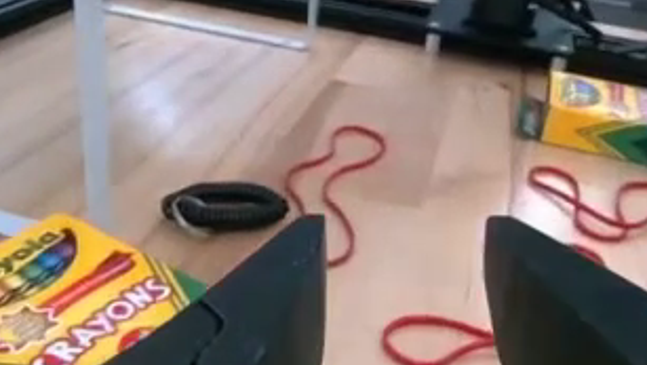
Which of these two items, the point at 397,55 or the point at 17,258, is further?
the point at 397,55

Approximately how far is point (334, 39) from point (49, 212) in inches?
12.66

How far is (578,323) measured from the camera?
0.073 m

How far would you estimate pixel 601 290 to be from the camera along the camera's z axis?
77 millimetres

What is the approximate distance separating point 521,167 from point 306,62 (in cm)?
20.0

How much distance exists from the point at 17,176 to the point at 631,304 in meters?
0.344

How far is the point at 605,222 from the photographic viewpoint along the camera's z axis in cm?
36.9

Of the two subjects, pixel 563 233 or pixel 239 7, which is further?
pixel 239 7

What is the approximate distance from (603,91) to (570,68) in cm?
11.0

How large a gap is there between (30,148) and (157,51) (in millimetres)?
168

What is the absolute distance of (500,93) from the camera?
20.27 inches

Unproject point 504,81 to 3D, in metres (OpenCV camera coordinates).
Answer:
(0.145, -0.081, 0.538)

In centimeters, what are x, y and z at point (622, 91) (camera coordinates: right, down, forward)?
(21.1, -6.4, 47.1)

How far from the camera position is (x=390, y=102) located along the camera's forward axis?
1.588ft

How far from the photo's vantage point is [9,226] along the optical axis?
0.316 m

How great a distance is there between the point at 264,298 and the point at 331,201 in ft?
0.929

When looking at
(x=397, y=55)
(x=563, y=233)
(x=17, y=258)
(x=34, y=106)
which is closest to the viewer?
(x=17, y=258)

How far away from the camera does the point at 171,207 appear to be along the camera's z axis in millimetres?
328

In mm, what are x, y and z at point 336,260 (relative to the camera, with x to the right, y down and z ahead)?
(6, 35, 319)

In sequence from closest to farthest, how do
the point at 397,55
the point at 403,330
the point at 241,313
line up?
1. the point at 241,313
2. the point at 403,330
3. the point at 397,55

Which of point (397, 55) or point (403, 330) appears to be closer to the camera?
point (403, 330)

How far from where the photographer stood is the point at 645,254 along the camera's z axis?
0.348 metres

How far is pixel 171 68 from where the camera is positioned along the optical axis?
50.3cm
